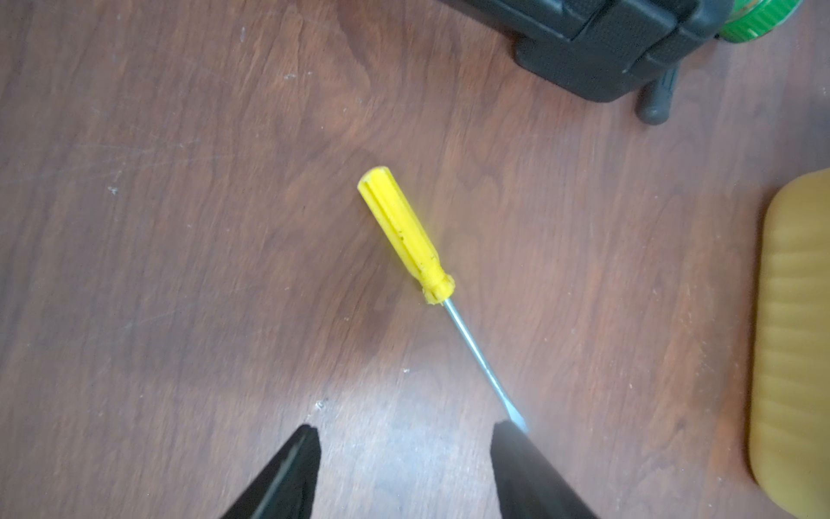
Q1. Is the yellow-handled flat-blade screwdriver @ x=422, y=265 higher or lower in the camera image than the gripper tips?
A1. Higher.

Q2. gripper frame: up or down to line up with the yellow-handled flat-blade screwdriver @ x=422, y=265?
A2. Up.

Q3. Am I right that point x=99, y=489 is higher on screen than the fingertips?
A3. No.

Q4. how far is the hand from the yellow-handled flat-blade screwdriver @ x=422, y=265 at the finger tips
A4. 7.0 cm.

